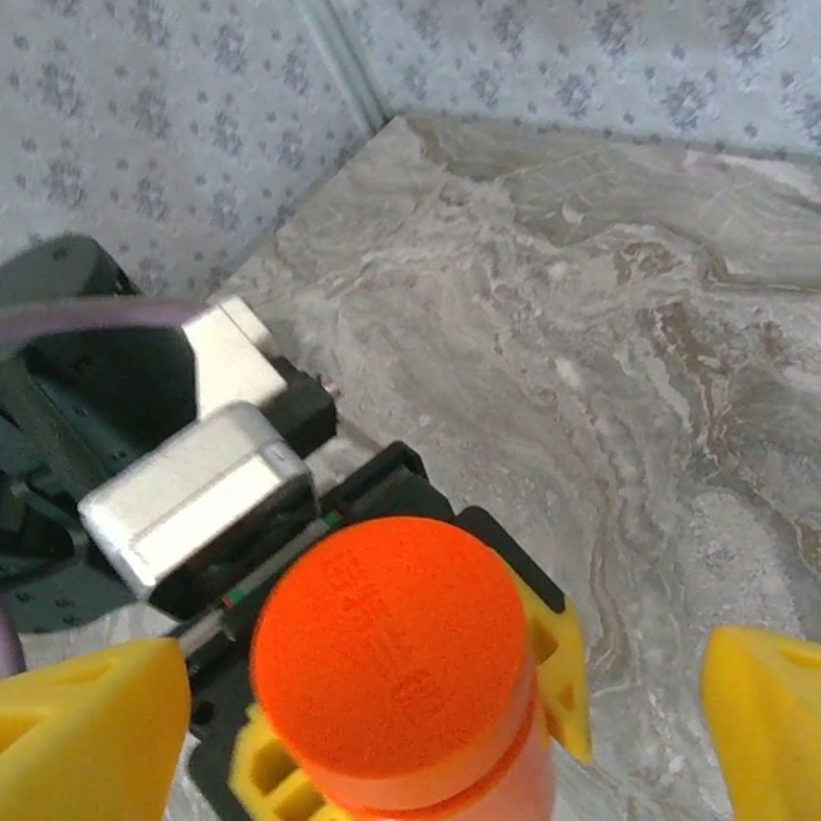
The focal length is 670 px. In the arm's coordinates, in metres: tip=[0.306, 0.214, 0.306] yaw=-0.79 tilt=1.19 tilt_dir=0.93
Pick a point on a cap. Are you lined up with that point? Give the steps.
Cap: pixel (387, 635)
Going straight down, the gripper lands at: (479, 698)
Error right in the image ≈ -0.014 m
Error up in the image ≈ 0.011 m
Image right, in the arm's axes = (cos(yaw), sin(yaw)) = (cos(-0.79), sin(-0.79)) = (0.704, -0.710)
Image up, in the arm's axes = (-sin(yaw), cos(yaw)) = (0.710, 0.704)
Move = error right · image right + error up · image up = -0.014 · (0.704, -0.710) + 0.011 · (0.710, 0.704) = (-0.002, 0.018) m
Goal = tip + move = (0.306, 0.214) + (-0.002, 0.018) = (0.304, 0.232) m
Length of the move = √((-0.002)² + 0.018²) = 0.018 m
Lined up (within 0.02 m)? 0.018 < 0.02, so yes
